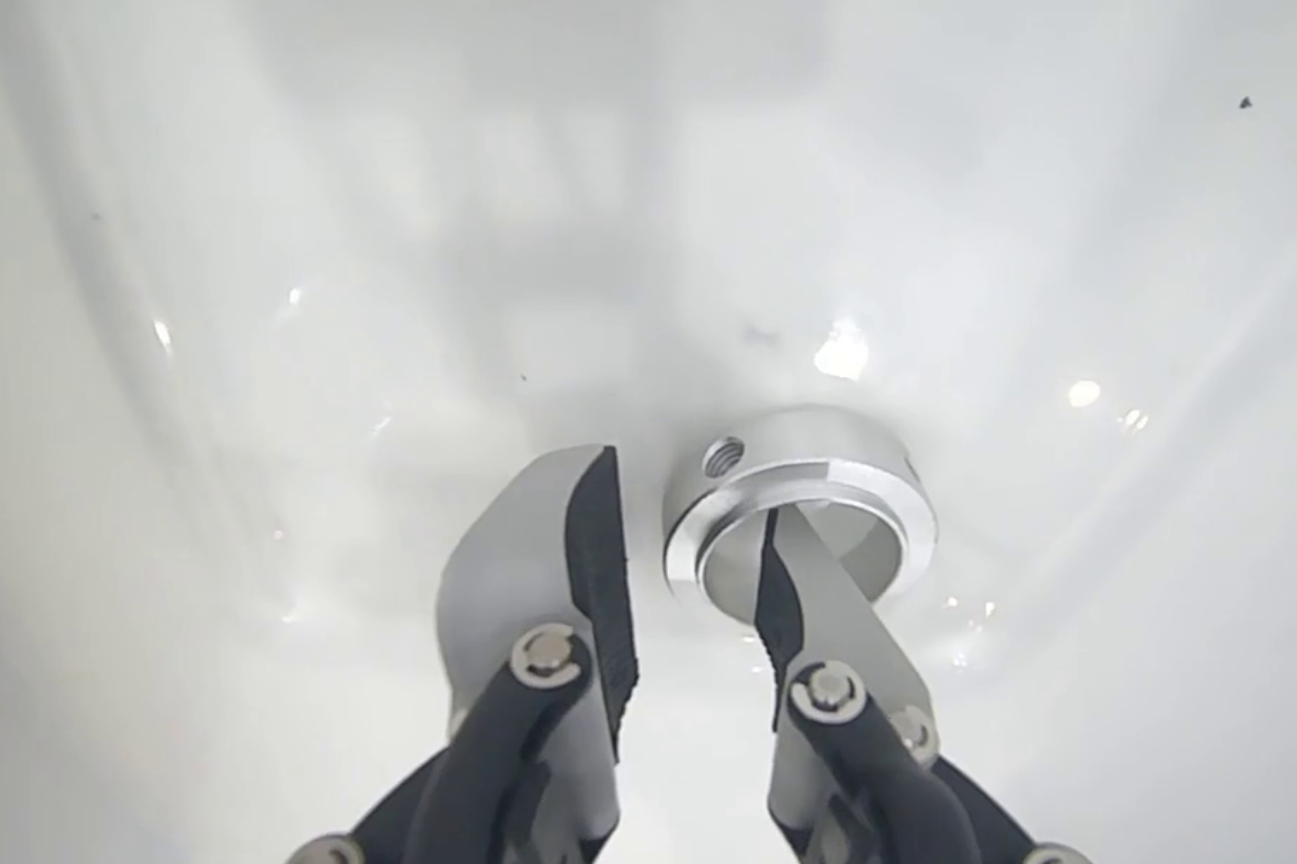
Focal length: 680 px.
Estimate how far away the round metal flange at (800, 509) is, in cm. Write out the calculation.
Actual span ~ 4.4 cm
Edges: (666, 531), (923, 489)
Span in the image = sqrt((923 - 666)**2 + (531 - 489)**2) = 260 px
Depth = focal length * actual span / span in the image = 680 * 4.4 / 260 = 11.5 cm
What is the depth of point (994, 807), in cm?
8.0
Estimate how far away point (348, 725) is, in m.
0.18
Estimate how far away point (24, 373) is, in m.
0.10
